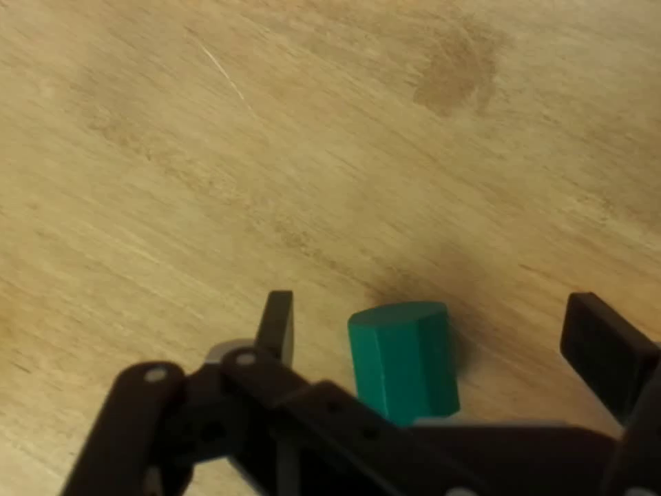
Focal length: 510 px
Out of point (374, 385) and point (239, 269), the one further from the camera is point (239, 269).
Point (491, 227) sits 8.0 inches from the camera.
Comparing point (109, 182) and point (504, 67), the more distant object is point (109, 182).
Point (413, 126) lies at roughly 8.1 inches from the camera.
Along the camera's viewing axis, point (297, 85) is 8.4 inches out.
